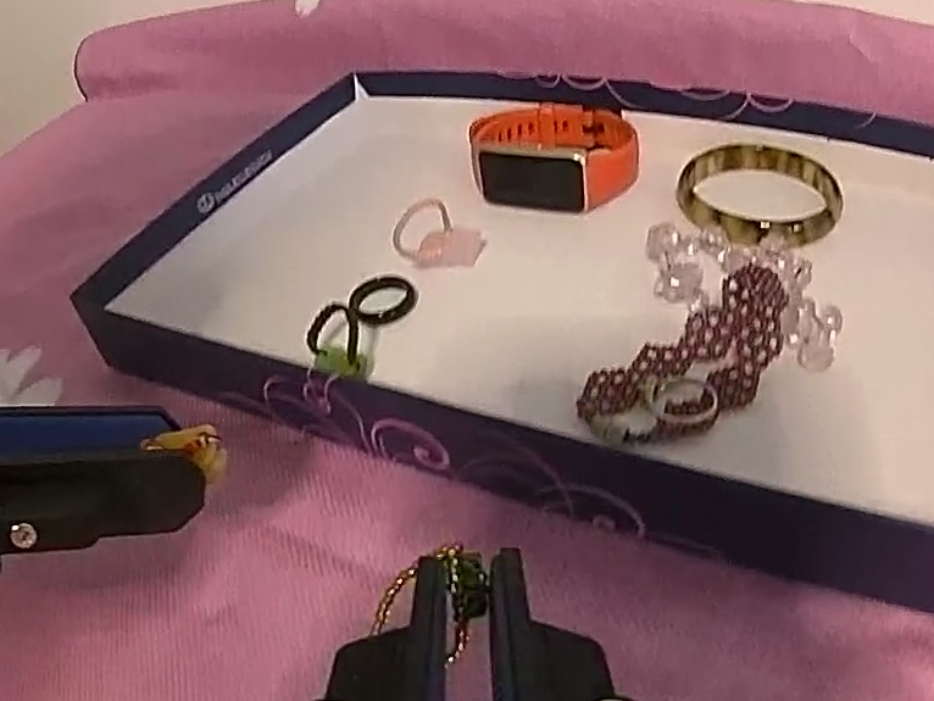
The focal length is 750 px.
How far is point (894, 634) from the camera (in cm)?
13.8
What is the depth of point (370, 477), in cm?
19.8
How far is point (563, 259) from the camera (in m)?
0.249
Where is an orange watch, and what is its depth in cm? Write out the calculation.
Pixel: (554, 154)
Endpoints: (472, 157), (638, 157)
Size in the image = 638 - 472 = 166 px
Physical size ≈ 6.2 cm
Depth = focal length · physical size / size in the image = 750 · 6.2 / 166 = 28.0 cm
